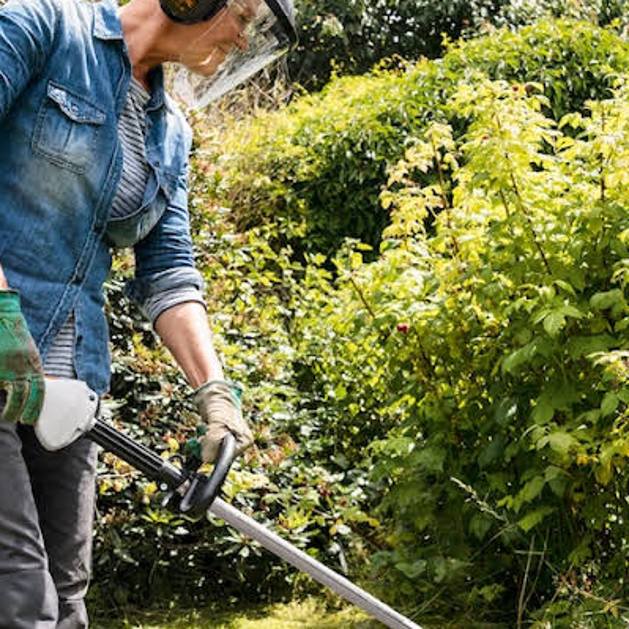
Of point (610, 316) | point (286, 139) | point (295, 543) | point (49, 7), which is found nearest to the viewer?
point (49, 7)

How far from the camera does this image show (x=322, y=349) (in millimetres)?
5698

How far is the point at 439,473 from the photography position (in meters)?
4.31

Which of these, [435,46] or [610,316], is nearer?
[610,316]

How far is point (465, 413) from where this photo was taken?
4193 millimetres

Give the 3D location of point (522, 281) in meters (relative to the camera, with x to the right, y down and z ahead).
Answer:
(0.65, -0.10, 3.85)

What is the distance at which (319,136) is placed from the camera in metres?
8.16

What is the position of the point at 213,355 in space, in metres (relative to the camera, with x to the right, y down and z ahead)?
(-0.23, 0.10, 2.82)

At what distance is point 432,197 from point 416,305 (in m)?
0.44

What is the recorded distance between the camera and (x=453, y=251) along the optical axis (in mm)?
4257

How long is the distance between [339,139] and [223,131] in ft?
3.14

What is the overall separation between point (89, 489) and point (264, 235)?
498 cm

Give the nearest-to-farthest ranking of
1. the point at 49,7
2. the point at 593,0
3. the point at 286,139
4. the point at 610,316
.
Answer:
the point at 49,7, the point at 610,316, the point at 286,139, the point at 593,0

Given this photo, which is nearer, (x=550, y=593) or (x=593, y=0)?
(x=550, y=593)

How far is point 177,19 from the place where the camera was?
2.46 m

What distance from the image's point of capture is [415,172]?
7.91m

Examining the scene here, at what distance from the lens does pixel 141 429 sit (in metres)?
5.02

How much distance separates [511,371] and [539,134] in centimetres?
75

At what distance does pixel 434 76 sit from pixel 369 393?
3.52 meters

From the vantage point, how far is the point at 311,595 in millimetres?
5123

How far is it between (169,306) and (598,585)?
5.61ft

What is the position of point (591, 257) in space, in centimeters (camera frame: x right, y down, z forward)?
(85, -17, 374)

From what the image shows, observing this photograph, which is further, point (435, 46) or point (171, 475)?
point (435, 46)
